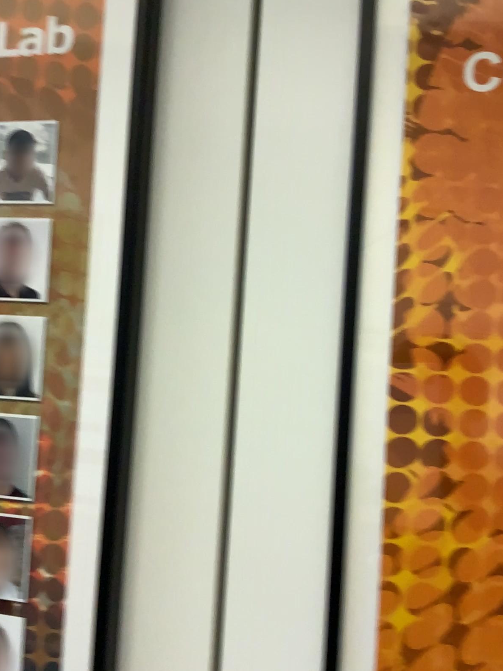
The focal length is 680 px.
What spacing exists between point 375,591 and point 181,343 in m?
0.26

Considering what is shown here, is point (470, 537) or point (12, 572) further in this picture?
point (12, 572)

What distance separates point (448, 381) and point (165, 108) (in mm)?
349

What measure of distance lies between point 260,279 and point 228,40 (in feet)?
0.71

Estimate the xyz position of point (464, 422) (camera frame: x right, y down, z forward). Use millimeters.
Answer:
(163, 67, 520)

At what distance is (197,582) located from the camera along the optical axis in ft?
1.91

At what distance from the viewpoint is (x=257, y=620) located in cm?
57

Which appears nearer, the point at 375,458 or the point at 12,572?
the point at 375,458

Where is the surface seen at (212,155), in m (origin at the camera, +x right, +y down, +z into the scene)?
(-0.03, -0.16, 0.60)

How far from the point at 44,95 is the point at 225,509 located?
41cm

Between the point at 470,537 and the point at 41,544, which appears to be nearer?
the point at 470,537

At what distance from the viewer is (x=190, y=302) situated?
597 mm

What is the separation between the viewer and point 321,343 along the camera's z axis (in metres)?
0.57

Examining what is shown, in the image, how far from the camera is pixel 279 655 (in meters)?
0.56

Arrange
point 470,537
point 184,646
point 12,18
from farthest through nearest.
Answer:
point 12,18, point 184,646, point 470,537

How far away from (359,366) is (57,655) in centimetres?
36

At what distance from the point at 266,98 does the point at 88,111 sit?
0.16 m

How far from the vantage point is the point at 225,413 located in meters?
0.58

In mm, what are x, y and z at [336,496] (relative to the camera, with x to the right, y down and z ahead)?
(68, 128, 539)

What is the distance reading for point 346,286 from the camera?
57 cm

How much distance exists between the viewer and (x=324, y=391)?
1.85 ft

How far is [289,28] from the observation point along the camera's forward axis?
595mm

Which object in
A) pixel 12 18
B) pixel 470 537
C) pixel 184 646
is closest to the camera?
pixel 470 537
